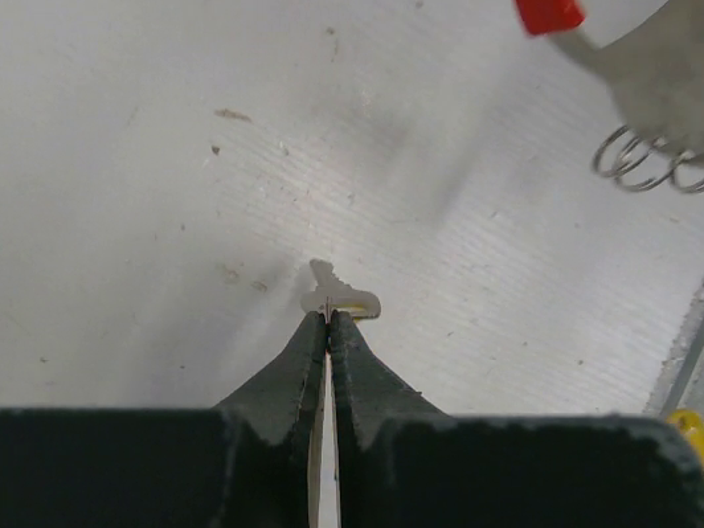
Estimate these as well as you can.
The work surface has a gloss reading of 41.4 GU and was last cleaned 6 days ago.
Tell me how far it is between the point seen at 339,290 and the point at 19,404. ~138 mm
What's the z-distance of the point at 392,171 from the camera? Its depth is about 230 mm.
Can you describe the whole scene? Two dark gripper fingers reach up from the bottom over a pale, marked surface, with a small pale object at their tips. A blurry grey object with a red part and wire loops is at the upper right, and a bit of something yellow shows at the lower right.
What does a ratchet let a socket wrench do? It lets the wrench turn a fastener in one direction while the handle swings back freely in the other.
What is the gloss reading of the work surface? The work surface has a gloss reading of 41.4 GU.
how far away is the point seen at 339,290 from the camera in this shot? Roughly 224 mm from the viewpoint.
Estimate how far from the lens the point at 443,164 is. Depth: 234 mm.
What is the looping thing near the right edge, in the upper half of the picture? It is a coil of thin, shiny wire that looks like metal.
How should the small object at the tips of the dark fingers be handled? Grip it gently but securely near its middle, and lift it slowly so that it doesn't slip or twist.
